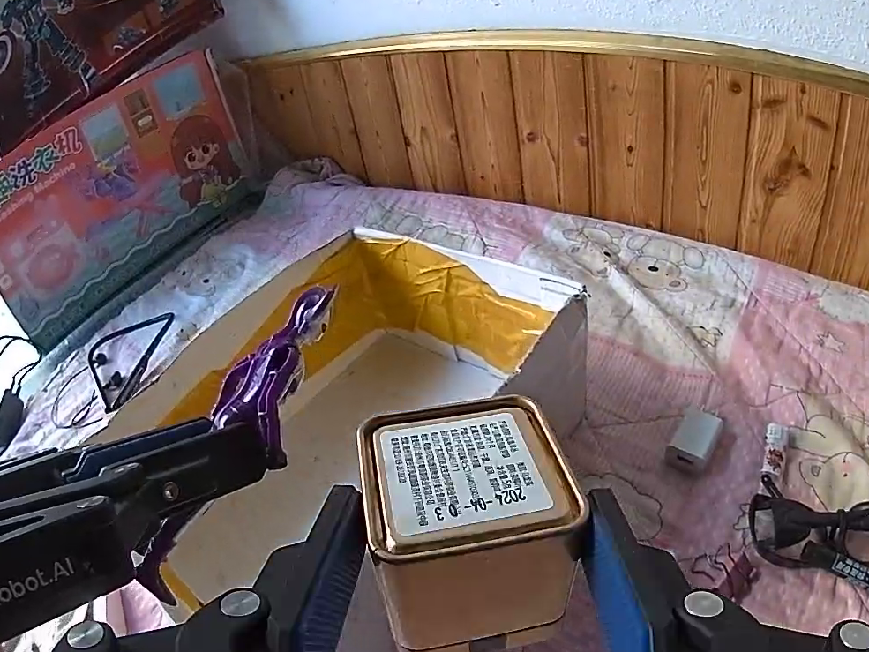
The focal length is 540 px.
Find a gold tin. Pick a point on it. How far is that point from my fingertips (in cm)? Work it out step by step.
Where the fingertips would meet: at (475, 508), depth ~ 12.9 cm
Gold tin: at (473, 499), depth ~ 11.2 cm
Forward = object depth - fingertip depth = 11.2 - 12.9 = -1.7 cm
Right of the fingertips ~ -0.1 cm
Down from the fingertips ~ -0.7 cm
Total distance = sqrt(forward**2 + right**2 + down**2) = sqrt((-1.7)**2 + (-0.1)**2 + (-0.7)**2) = 1.8 cm
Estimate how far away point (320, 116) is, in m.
0.77
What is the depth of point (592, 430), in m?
0.41
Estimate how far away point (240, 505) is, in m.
0.40
